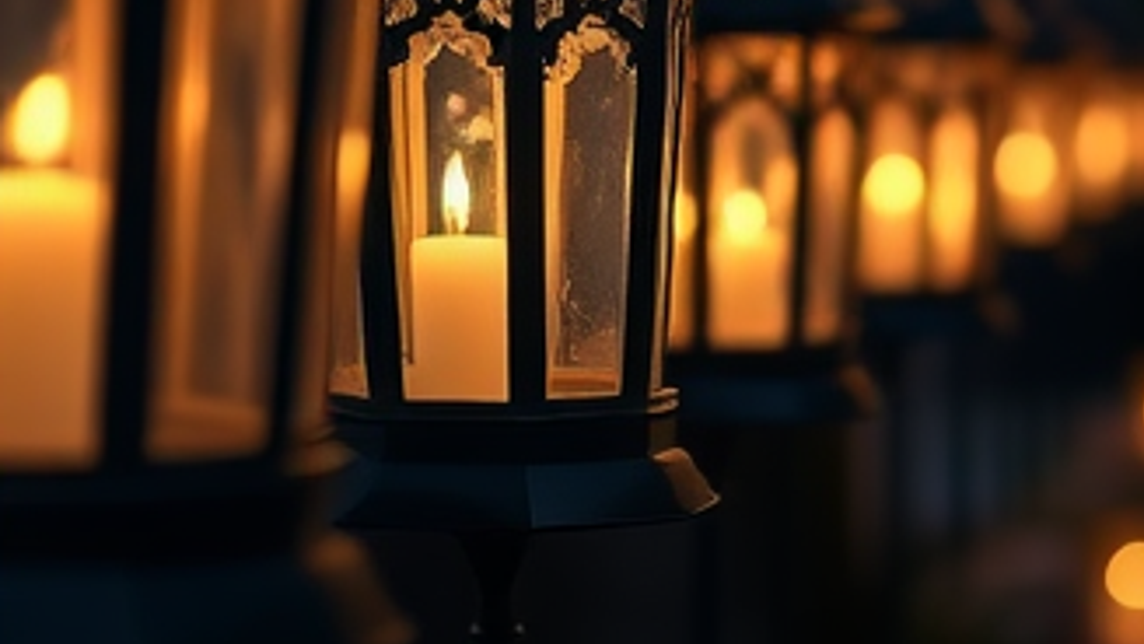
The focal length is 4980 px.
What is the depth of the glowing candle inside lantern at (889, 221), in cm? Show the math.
Edge pixels: (894, 149), (891, 291)
True size ≈ 19.5 cm
Size in pixels = √((894 - 891)² + (291 - 149)²) = 142 px
Depth = focal length × true size / size in pixels = 4980 × 19.5 / 142 = 683.9 cm
